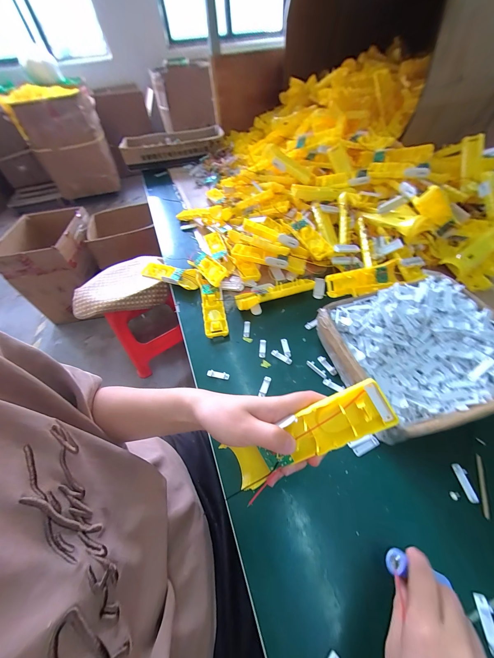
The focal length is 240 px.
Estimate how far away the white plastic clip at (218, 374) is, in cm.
40.9
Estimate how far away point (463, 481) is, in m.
0.290
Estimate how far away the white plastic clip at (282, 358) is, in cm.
42.3
